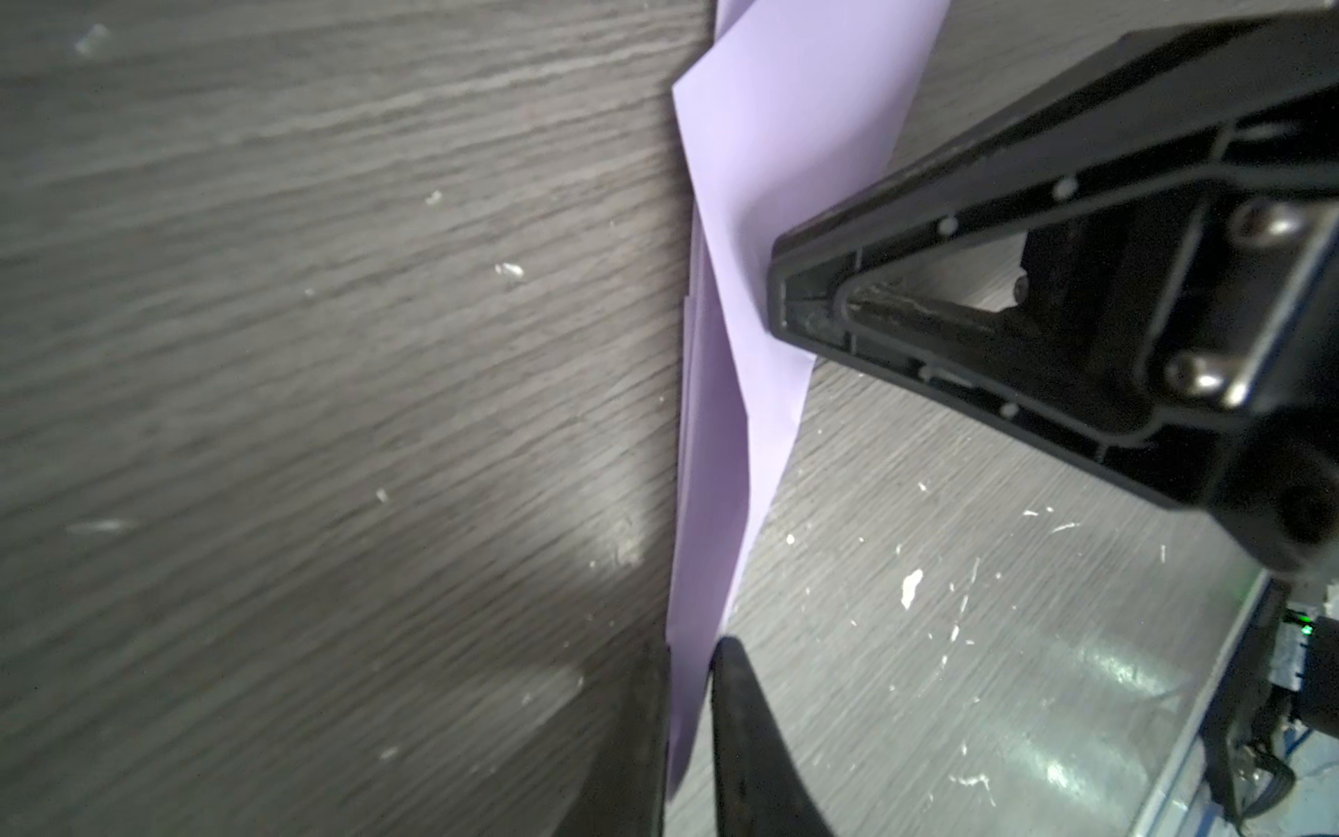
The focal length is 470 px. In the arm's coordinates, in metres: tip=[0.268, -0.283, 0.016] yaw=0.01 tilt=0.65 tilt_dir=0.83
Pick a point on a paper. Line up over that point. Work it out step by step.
Paper: at (792, 102)
Spot straight below the gripper: (679, 668)
Gap right in the picture ≈ 0.026 m
Gap up in the picture ≈ 0.112 m
Picture right, in the arm's axes = (cos(yaw), sin(yaw)) = (cos(0.01), sin(0.01)) = (1.000, 0.010)
Picture up, in the arm's axes = (-sin(yaw), cos(yaw)) = (-0.010, 1.000)
Move = gap right × picture right + gap up × picture up = 0.026 × (1.000, 0.010) + 0.112 × (-0.010, 1.000) = (0.025, 0.112) m
Goal = tip + move = (0.268, -0.283) + (0.025, 0.112) = (0.293, -0.171) m
Distance to move = √(0.025² + 0.112²) = 0.115 m
Lined up before moving (within 0.02 m)? 0.115 ≥ 0.02, so no
